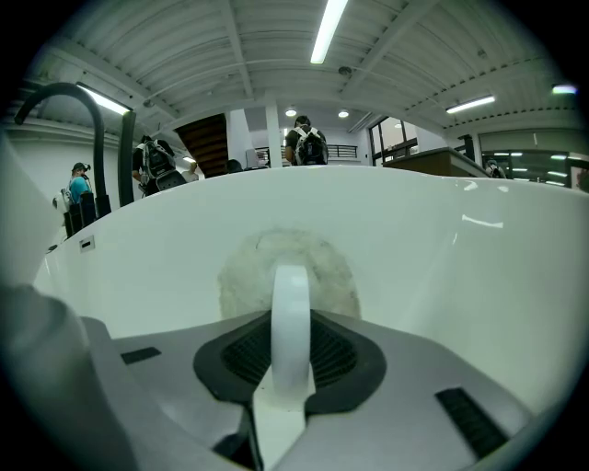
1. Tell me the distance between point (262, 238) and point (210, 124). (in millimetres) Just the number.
3998
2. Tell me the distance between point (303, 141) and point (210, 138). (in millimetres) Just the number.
3013
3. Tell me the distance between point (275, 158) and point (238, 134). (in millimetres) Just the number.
1622
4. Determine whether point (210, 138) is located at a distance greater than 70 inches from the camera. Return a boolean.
True
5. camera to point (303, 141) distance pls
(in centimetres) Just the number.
126.1
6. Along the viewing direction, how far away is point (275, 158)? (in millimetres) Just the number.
2303
